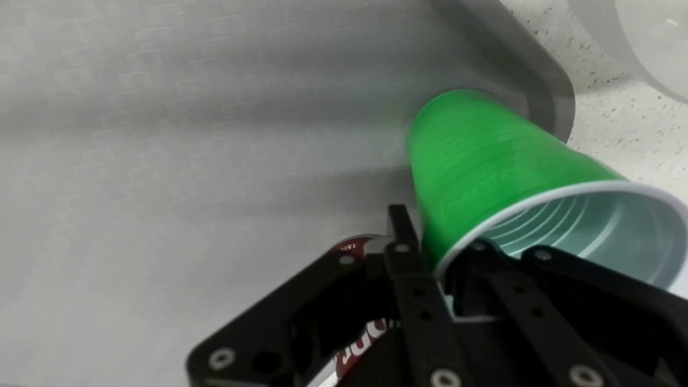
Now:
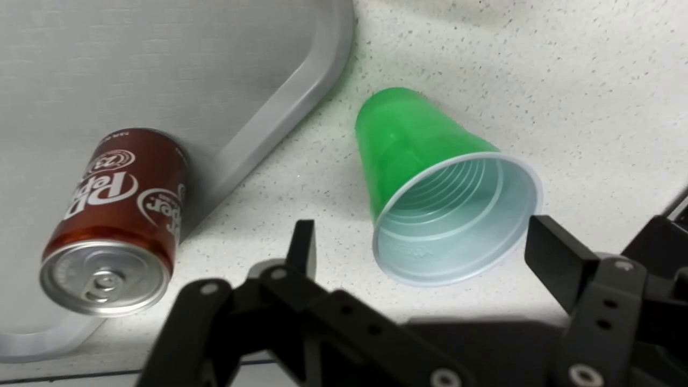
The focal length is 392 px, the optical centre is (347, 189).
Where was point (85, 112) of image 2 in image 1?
[314, 230]
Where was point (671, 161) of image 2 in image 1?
out of view
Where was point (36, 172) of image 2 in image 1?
[267, 283]
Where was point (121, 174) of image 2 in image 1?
hidden
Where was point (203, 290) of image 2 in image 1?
on the gripper
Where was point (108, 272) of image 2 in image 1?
out of view
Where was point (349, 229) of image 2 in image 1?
hidden
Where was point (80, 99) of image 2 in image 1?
[312, 221]
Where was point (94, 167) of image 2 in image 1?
hidden
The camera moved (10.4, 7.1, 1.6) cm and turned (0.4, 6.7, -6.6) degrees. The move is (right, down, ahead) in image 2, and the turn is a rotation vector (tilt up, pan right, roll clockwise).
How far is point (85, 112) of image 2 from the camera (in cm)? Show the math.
Match in image 1: (314, 230)
Lens distortion: small
Corrected for the turn = (314, 230) rotated by (-0.4, -6.7, 6.6) degrees = (262, 227)
Disparity in x = 262 - 85 = 177 px
Pixels from centre = 262 - 347 = -85 px
Depth = (focal length · move right - pixels from centre · move ahead) / disparity = (392 · 10.4 - (-85) · 1.6) / 177 = (4076.8 - (-136)) / 177 = 4212.8 / 177 = 23.8 cm
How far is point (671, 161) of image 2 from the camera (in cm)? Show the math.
Match in image 1: out of view, so can't triangulate
Depth ≈ 38.8 cm
